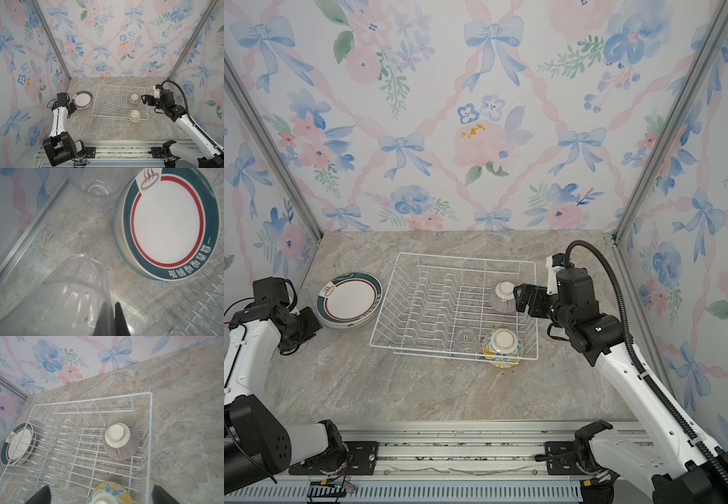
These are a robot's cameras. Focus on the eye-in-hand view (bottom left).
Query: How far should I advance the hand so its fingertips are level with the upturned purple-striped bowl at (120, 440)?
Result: 173 millimeters
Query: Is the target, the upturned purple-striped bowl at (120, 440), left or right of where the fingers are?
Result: right
